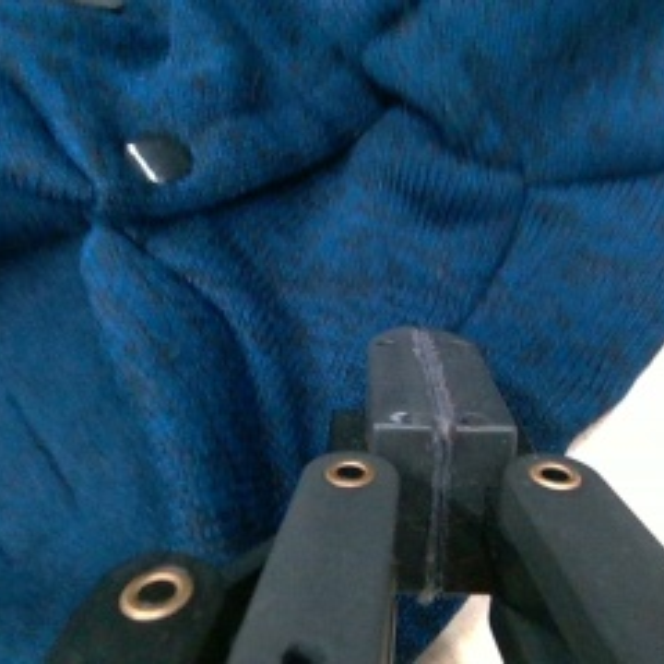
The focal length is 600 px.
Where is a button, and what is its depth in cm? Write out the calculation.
Position in the image: (156, 156)
Edge pixels: (135, 163), (190, 157)
Apparent span = √((190 - 135)² + (163 - 157)²) = 55 px
True span ≈ 1.4 cm
Distance = focal length × true span / apparent span = 600 × 1.4 / 55 = 15.3 cm
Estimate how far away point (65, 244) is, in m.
0.167
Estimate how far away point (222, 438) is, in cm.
11.4
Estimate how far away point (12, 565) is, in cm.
11.0
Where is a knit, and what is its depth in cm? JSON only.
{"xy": [45, 416], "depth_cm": 13.2}
